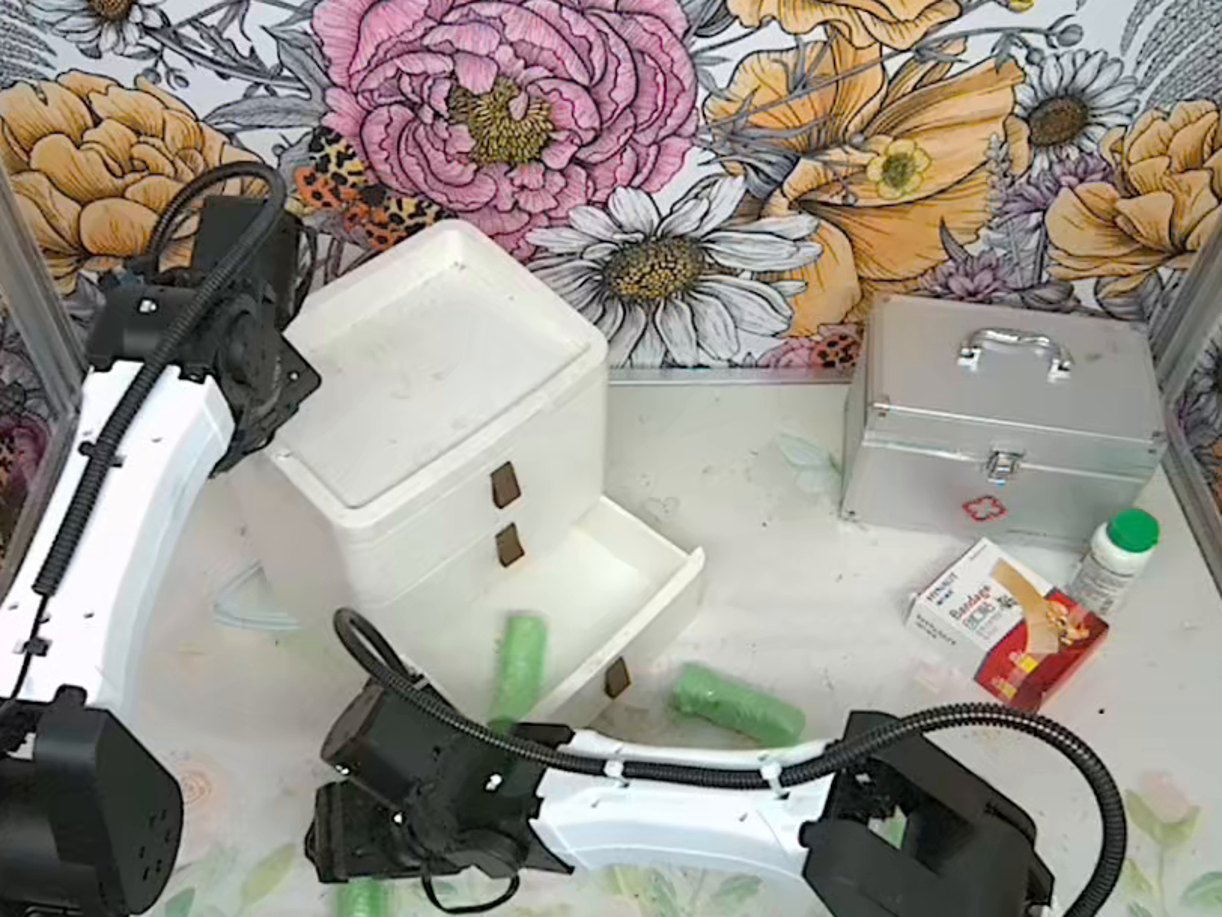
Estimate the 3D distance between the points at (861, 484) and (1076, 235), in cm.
34.9
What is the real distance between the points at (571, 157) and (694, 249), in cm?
16.7
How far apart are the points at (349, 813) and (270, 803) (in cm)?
18.4
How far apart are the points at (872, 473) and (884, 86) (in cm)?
34.7
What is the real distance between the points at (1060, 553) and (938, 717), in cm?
66.0
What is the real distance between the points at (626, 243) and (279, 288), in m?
0.53
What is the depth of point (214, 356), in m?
0.57
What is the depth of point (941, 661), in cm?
101.1
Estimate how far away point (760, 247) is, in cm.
116.5
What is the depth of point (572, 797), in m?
0.63
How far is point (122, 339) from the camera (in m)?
0.58
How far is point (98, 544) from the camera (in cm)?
52.0
